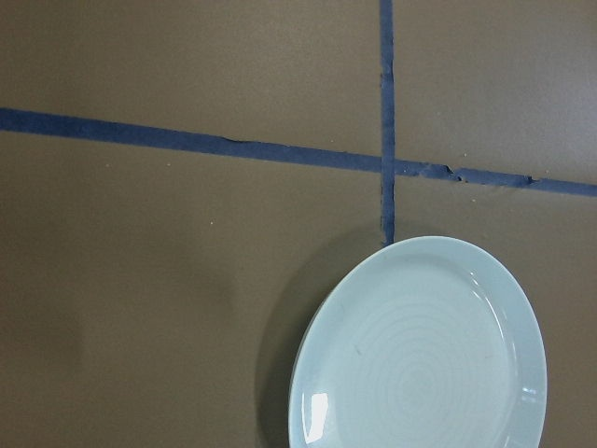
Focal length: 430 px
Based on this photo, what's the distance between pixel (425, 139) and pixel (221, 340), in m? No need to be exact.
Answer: Around 0.18 meters, point to point.
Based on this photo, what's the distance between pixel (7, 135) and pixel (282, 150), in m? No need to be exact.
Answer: Around 0.13 meters, point to point.
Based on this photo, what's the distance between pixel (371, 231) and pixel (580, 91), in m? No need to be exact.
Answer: Around 0.23 meters, point to point.
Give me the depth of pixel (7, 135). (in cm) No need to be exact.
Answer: About 19 centimeters.
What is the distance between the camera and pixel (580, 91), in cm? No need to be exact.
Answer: Pixel (580, 91) sits about 35 centimeters away.
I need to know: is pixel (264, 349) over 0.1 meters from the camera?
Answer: yes
